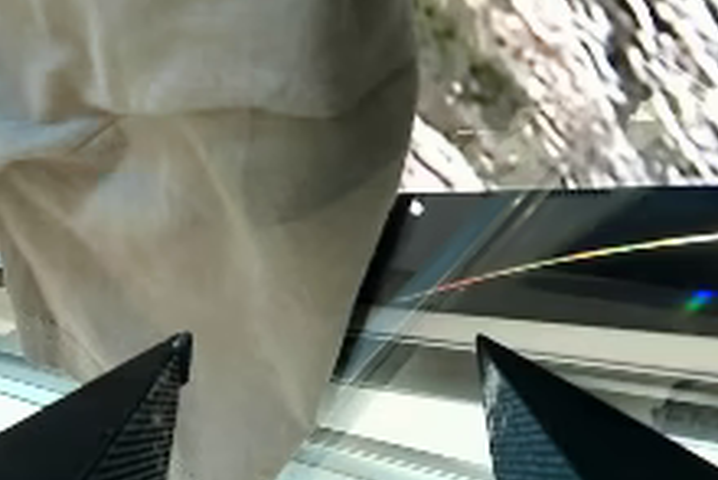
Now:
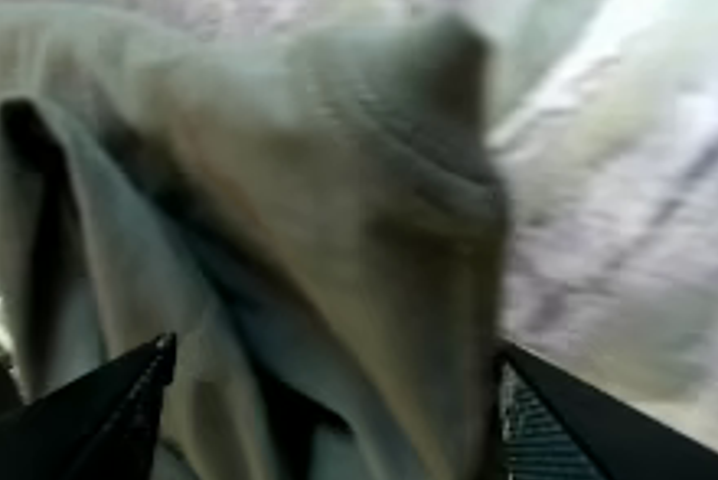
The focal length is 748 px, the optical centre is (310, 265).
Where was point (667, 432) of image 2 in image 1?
on the gripper
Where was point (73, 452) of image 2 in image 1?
on the gripper
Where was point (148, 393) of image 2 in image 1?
on the gripper
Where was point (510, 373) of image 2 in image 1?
on the gripper
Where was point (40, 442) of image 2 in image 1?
on the gripper
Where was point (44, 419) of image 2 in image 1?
on the gripper
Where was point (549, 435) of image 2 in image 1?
on the gripper
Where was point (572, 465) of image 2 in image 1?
on the gripper
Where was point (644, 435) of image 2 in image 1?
on the gripper
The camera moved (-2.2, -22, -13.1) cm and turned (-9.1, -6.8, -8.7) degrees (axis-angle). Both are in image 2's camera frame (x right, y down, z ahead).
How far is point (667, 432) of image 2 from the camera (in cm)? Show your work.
Same point in image 1: it moves with the camera, so can't triangulate
Depth by eye ≈ 11.9 cm
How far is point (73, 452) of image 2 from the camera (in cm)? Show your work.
Same point in image 1: it moves with the camera, so can't triangulate
Depth by eye ≈ 11.4 cm
